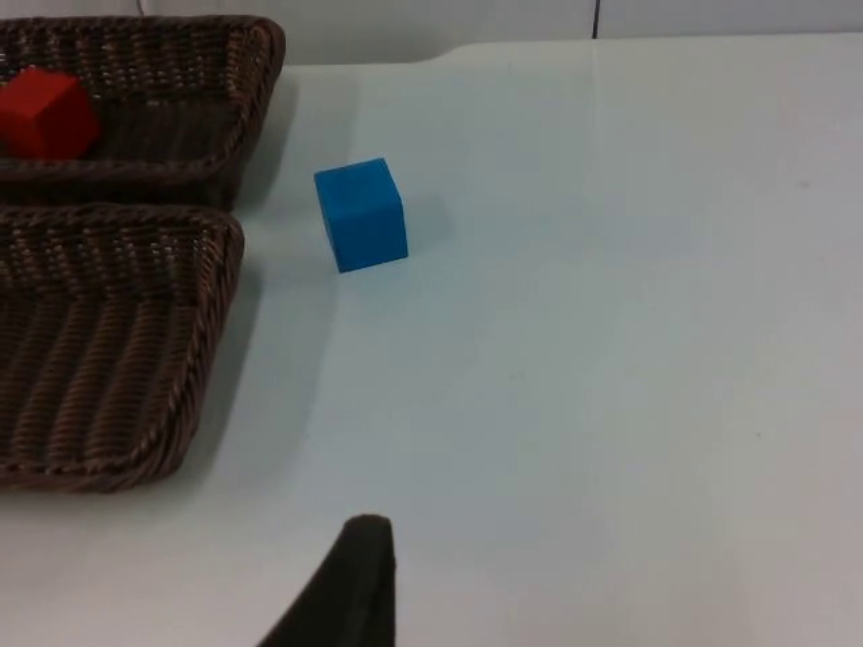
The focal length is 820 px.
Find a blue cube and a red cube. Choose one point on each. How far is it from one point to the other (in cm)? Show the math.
Blue cube: at (358, 194), depth ≈ 52.8 cm
Red cube: at (49, 121), depth ≈ 58.6 cm
Gap across the image ≈ 23.1 cm
Depth gap = 58.6 - 52.8 = 5.8 cm
Distance = sqrt(gap across the image^2 + depth gap^2) = sqrt(23.1^2 + 5.8^2) = 23.8 cm
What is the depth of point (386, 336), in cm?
51.4
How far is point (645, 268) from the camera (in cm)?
53.7
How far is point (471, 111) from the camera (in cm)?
66.2
